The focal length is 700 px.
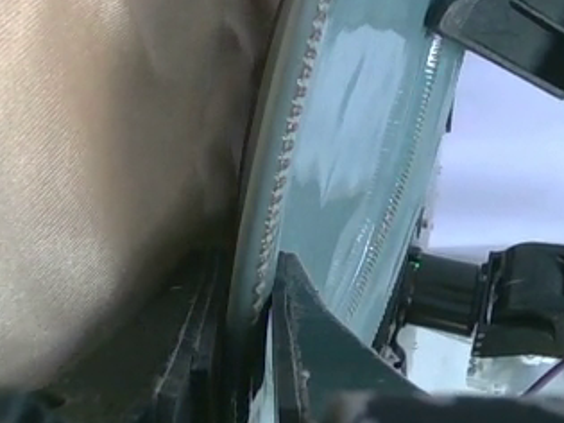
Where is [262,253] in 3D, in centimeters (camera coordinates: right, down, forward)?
(-0.3, 0.6, 10.7)

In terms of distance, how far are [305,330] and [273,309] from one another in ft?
0.047

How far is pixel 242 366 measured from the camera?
11.8 cm

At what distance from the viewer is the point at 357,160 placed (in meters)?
0.227

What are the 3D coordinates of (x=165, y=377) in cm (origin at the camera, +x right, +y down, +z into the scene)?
(-1.3, 1.9, 8.0)

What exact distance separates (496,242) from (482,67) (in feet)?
0.857

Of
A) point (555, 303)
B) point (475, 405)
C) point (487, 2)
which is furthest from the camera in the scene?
point (555, 303)

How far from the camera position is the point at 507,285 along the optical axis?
548mm

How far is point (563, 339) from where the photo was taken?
0.532 meters

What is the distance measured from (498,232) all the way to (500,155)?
0.121 m

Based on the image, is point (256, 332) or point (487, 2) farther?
point (487, 2)

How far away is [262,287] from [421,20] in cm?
17.0

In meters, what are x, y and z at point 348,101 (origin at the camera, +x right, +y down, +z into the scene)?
(0.020, -0.033, 0.207)

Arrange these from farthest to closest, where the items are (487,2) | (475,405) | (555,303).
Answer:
(555,303), (487,2), (475,405)

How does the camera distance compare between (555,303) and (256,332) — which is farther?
(555,303)

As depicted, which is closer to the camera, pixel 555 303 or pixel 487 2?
pixel 487 2

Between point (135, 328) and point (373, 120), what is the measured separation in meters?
0.154

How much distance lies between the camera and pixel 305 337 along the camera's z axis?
3.67 inches

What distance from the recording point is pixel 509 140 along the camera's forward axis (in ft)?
2.754

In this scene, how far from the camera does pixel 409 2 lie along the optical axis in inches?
9.13

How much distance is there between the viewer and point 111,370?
3.21 inches

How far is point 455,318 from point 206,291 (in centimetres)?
48.6

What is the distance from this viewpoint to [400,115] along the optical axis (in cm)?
25.8
